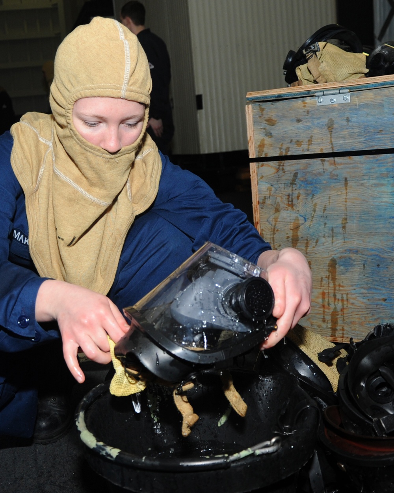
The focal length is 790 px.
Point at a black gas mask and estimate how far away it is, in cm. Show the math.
Pixel: (199, 318)
Edges: (122, 362), (265, 279)
Size in pixels = √((265 - 122)² + (362 - 279)²) = 165 px
True size ≈ 22.9 cm
Distance from the camera = focal length × true size / size in pixels = 790 × 22.9 / 165 = 109.6 cm
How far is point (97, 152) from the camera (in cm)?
132.3
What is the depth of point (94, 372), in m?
1.850
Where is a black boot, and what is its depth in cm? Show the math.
Pixel: (53, 396)
Edges: (52, 442), (54, 343)
Size in pixels = √((54 - 52)² + (442 - 343)²) = 99 px
True size ≈ 20.1 cm
Distance from the camera = focal length × true size / size in pixels = 790 × 20.1 / 99 = 160.4 cm
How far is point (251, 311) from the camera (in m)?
1.080
